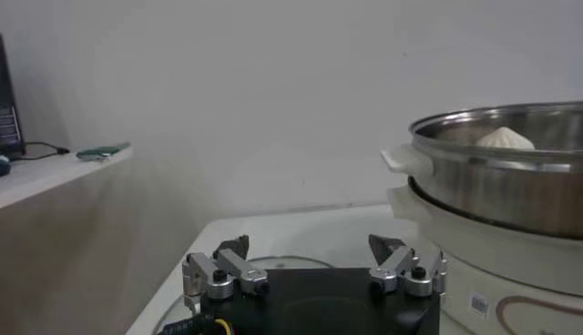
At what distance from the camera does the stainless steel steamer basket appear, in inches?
9.4 inches.
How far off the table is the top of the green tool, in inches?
8.6 inches.
